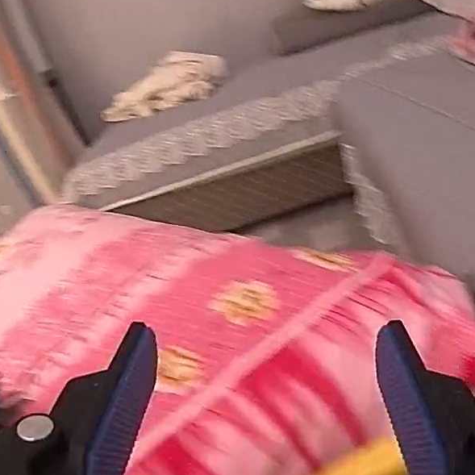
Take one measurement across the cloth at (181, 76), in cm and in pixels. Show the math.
True size ≈ 48.6 cm
Edges: (115, 97), (226, 63)
Apparent size = √((226 − 115)² + (97 − 63)²) = 116 px
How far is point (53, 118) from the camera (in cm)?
203.0
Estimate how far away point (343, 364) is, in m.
0.32
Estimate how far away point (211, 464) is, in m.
0.26
